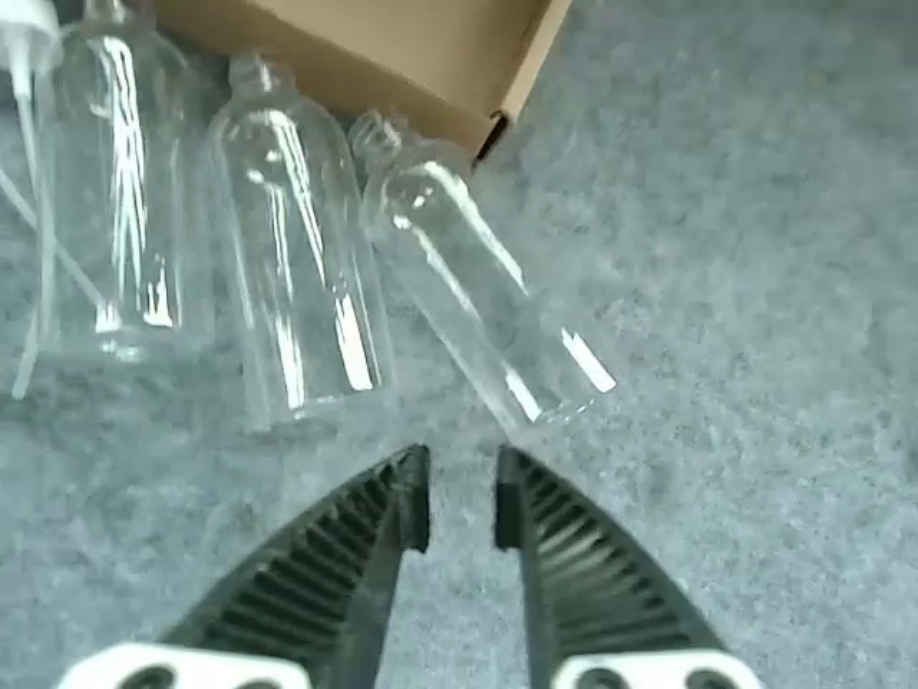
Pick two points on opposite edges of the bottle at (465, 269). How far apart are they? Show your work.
True span ≈ 12.2 cm
Endpoints: (363, 115), (563, 416)
Span in the image = √((563 - 363)² + (416 - 115)²) = 361 px
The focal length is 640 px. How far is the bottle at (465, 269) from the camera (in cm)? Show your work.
Distance = focal length · true span / span in the image = 640 · 12.2 / 361 = 21.6 cm
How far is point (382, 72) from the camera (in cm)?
19.3
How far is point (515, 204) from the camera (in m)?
0.229
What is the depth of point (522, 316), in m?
0.221
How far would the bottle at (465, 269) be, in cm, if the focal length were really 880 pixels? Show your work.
Distance = focal length · true span / span in the image = 880 · 12.2 / 361 = 29.7 cm
